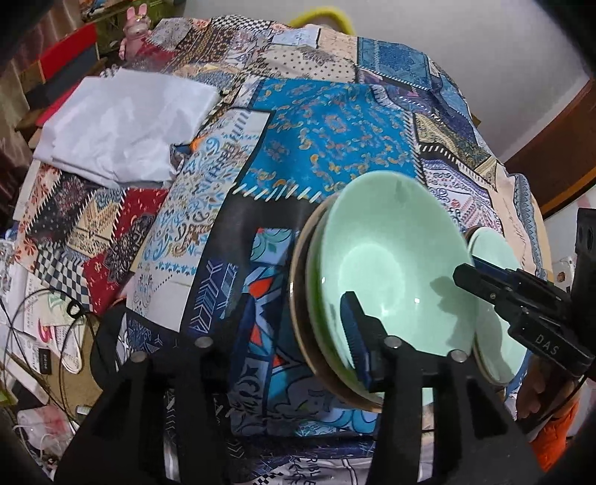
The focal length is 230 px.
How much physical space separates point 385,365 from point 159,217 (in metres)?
0.237

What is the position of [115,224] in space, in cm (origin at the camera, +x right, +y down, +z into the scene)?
(-26.2, -2.3, 24.9)

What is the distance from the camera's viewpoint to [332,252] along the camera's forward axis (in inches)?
5.55

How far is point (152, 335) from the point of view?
137 mm

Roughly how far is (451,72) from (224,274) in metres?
1.913

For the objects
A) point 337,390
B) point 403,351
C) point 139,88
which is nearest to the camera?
point 403,351

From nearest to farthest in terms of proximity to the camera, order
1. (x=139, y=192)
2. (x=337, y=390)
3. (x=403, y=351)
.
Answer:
(x=403, y=351)
(x=337, y=390)
(x=139, y=192)

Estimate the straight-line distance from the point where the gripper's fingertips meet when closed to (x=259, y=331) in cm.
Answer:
3.8

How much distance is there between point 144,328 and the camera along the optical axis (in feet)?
0.474

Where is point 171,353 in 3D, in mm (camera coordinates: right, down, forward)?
(-47, 42, 69)

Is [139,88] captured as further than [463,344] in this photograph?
Yes

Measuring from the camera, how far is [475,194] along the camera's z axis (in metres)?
0.282

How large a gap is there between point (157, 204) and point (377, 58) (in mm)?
757

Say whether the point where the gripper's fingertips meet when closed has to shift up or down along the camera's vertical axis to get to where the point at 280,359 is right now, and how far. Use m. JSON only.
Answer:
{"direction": "down", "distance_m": 0.043}

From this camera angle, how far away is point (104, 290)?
0.222 m

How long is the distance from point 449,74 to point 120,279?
2.005 meters

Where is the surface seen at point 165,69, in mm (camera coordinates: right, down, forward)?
(-372, -479, 423)

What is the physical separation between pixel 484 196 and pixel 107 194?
62.4cm

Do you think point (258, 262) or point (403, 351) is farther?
point (258, 262)

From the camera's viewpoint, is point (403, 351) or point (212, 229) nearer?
point (403, 351)

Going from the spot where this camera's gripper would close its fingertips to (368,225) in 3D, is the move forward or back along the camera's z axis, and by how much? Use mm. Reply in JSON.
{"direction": "forward", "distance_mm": 25}

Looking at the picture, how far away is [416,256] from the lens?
0.166 m

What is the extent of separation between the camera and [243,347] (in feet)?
0.281

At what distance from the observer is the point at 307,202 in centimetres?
18.2

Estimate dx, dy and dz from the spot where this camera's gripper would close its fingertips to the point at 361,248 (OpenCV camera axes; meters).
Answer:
(0.045, -0.030, 0.028)

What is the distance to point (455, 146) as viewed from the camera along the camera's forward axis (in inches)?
11.87

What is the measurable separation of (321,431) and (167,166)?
16.85 inches
